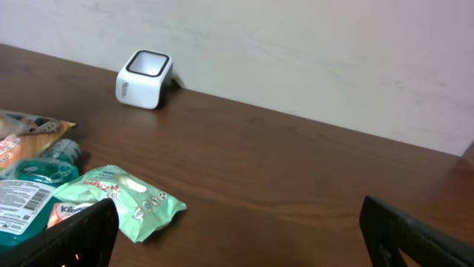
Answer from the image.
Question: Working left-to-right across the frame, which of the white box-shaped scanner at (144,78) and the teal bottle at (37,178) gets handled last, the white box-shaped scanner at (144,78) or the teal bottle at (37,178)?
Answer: The white box-shaped scanner.

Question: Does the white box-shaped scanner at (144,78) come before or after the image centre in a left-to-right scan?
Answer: Before.

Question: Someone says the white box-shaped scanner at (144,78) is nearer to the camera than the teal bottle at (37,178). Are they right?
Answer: No.

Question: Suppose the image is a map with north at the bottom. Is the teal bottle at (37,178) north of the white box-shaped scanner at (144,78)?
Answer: Yes.

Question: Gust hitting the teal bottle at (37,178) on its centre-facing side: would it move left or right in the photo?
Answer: Left.

